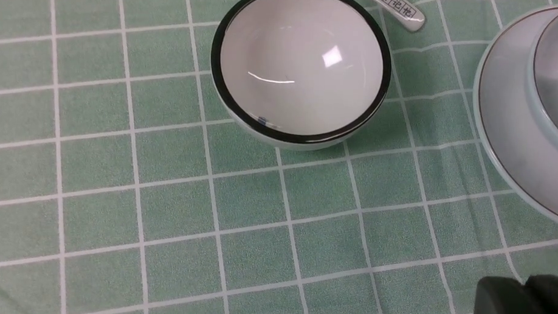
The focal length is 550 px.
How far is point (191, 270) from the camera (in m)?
0.35
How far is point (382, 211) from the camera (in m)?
0.37
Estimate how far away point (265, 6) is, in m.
0.36
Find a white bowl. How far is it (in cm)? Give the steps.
Pixel: (300, 63)
Edge pixels: (238, 3), (361, 125)
Size in the image = sqrt((361 - 238)**2 + (125 - 3)**2) = 173 px
True size ~ 11.1 cm
Distance from the camera = focal length * true size / size in the image = 550 * 11.1 / 173 = 35.3 cm
